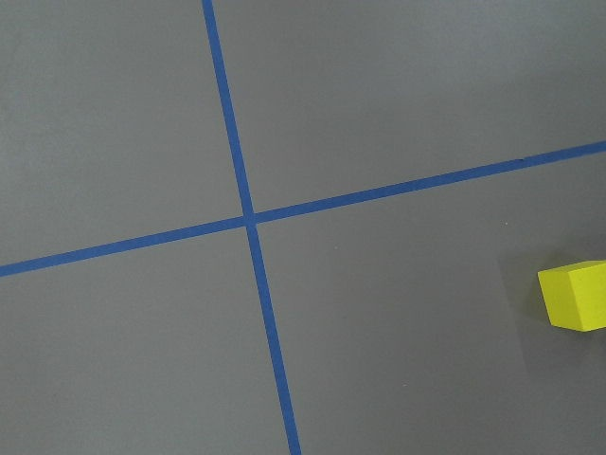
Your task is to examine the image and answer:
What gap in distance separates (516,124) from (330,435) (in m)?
0.34

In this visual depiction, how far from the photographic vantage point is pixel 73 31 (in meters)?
0.44

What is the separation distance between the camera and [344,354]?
1.333ft

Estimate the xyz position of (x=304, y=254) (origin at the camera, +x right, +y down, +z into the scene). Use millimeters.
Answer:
(1, 24, 415)

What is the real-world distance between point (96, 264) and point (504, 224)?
0.39 meters

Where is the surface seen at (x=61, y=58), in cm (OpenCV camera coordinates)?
(-24.0, -17.0, 43.4)

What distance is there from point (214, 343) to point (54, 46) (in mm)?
332

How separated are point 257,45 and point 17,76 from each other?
239 millimetres

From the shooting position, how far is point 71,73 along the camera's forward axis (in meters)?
0.43

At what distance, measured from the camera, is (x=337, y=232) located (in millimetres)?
416

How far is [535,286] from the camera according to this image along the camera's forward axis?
16.16 inches

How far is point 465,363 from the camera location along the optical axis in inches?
15.94

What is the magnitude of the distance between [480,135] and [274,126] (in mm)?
200

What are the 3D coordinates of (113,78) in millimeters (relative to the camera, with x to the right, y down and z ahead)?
(-187, -149, 432)

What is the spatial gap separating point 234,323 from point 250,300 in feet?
0.09

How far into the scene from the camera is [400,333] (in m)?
0.41

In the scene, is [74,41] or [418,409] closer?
[418,409]

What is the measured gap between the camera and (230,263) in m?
0.41

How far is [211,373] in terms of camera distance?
405mm
